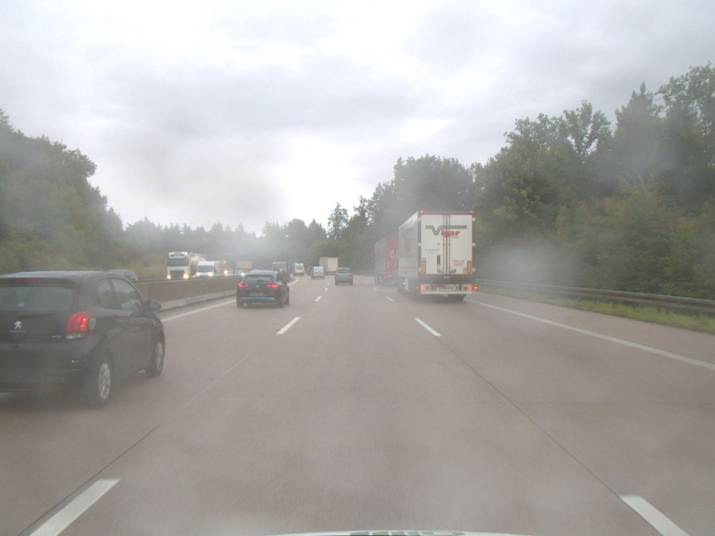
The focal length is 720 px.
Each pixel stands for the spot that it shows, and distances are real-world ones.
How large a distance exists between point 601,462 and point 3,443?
4834mm

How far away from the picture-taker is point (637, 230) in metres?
32.2

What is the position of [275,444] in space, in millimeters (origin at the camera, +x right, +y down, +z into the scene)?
(-724, 1479, 6377)

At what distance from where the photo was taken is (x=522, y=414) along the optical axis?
763 centimetres

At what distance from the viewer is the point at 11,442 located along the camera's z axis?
5.96 metres

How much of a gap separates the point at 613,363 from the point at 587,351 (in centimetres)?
187

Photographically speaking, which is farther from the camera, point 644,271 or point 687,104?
point 687,104

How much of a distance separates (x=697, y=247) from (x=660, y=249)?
4.02 m

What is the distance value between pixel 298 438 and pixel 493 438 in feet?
5.87

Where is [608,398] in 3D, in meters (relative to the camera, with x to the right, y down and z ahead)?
(3.03, 1.50, 8.68)

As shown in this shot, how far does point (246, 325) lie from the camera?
19.3m

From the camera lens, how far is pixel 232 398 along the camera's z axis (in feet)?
28.4

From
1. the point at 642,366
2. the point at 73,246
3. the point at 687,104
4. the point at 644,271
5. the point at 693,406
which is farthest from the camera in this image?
the point at 687,104

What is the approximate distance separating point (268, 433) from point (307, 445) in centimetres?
63

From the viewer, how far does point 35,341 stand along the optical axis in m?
6.09

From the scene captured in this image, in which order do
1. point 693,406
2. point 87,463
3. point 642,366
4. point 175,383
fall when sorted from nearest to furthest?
point 87,463, point 693,406, point 175,383, point 642,366

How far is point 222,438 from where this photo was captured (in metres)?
6.67

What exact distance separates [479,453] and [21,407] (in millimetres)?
3783

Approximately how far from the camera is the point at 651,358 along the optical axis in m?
12.6

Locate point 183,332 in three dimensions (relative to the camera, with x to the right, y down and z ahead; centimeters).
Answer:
(-417, 147, 1735)

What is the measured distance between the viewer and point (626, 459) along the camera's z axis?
587cm

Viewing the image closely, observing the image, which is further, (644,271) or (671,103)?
(671,103)

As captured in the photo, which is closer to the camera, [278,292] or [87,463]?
[87,463]
